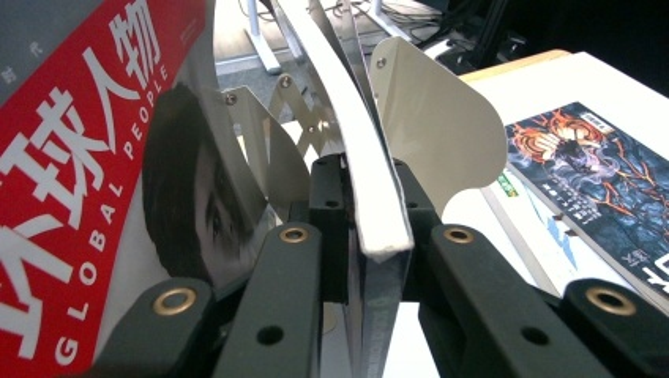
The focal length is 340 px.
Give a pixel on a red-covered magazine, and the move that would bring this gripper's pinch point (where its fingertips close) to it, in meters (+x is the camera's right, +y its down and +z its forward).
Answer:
(70,180), offset (-0.080, -0.009, -0.022)

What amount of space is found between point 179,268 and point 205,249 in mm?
33

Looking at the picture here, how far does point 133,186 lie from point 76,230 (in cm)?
3.2

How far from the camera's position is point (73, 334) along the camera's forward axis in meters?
0.084

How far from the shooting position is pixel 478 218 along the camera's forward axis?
14.75 inches

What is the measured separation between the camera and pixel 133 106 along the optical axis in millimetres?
123

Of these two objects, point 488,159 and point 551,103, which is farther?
point 551,103

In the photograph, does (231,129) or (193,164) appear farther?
(231,129)

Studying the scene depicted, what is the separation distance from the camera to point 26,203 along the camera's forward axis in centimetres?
7.6

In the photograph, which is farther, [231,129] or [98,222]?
[231,129]

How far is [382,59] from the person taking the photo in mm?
292

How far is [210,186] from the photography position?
0.645 feet

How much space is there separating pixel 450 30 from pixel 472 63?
1.201 feet

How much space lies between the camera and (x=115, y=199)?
0.110 meters

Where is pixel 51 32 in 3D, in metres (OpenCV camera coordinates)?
(-0.070, -0.039, 0.085)

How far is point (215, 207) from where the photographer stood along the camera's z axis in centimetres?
20.0

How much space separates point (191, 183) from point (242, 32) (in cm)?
197.5

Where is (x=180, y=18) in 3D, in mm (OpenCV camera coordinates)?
(-70, -79, 157)
